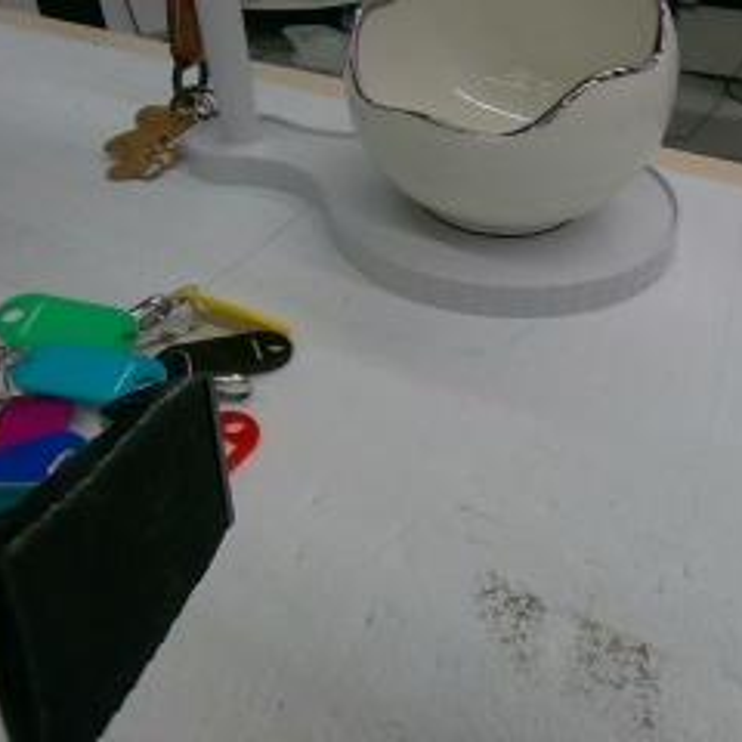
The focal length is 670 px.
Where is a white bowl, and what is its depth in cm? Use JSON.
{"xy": [511, 91], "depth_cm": 31.5}
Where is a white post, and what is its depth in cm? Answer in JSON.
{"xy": [230, 63], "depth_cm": 32.3}
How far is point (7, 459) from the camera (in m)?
0.183
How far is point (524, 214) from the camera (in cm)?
26.3
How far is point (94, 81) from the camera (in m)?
0.435
